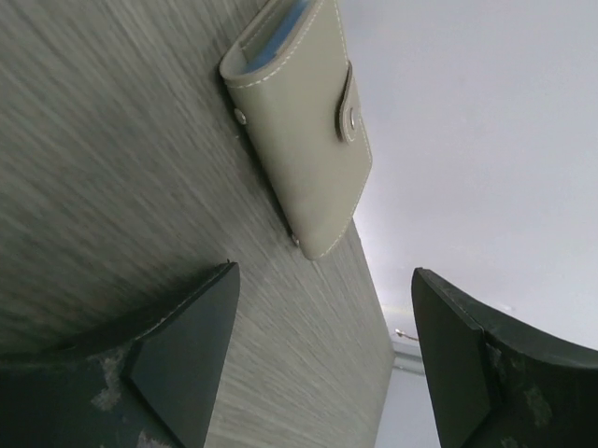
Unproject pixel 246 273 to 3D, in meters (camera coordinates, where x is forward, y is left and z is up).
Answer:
(0.169, 0.021, -0.021)

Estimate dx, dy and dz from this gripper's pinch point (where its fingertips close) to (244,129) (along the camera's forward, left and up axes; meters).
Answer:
(0.003, 0.027, 0.053)

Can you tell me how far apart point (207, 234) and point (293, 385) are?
13.1 centimetres

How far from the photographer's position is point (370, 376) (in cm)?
42.3

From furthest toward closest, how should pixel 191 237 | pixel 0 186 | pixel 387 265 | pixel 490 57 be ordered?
pixel 387 265, pixel 490 57, pixel 191 237, pixel 0 186

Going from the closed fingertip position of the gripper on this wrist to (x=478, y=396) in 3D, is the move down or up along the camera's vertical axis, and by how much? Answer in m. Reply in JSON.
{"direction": "down", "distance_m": 0.018}

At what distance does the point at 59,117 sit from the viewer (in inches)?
3.53

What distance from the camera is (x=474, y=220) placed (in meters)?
0.28

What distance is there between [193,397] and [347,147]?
0.422ft

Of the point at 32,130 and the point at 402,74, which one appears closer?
the point at 32,130

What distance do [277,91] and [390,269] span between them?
269mm

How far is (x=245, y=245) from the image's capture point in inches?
6.49

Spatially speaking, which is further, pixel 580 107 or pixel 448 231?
pixel 448 231

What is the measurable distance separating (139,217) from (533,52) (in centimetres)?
17.4

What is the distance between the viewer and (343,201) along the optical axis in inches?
7.88

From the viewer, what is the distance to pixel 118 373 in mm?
71

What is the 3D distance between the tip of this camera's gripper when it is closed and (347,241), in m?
0.14

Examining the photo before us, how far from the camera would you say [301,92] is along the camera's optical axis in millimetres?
146

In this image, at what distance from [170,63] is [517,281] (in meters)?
0.32

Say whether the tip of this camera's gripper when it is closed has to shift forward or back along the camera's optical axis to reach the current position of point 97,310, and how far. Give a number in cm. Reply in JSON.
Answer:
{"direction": "back", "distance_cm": 4.4}

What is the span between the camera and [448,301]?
0.335 ft

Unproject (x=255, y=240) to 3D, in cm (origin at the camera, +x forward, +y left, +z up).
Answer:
(17.2, 1.8, -0.7)

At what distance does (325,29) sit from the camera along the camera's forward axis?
156 mm

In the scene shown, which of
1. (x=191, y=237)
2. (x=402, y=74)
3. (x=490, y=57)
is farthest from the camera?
(x=402, y=74)

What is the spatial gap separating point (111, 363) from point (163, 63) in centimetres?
8.2

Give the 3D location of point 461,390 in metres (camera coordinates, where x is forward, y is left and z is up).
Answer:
(0.090, -0.038, -0.039)

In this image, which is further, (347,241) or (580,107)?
(347,241)
